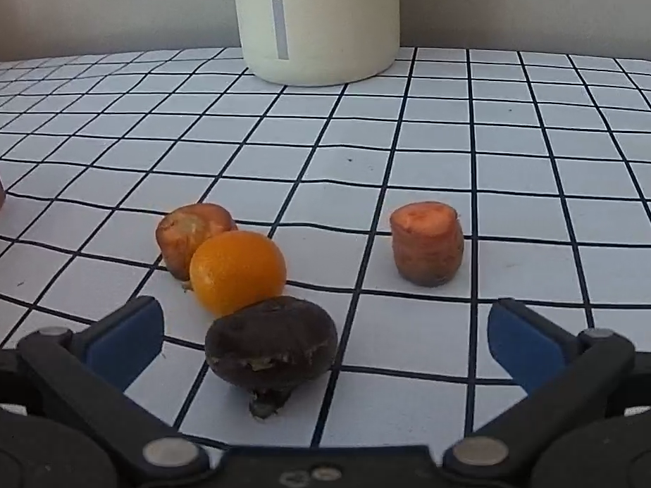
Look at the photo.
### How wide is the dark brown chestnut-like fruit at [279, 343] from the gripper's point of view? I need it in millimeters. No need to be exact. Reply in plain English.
The dark brown chestnut-like fruit at [279, 343] is roughly 38 mm across.

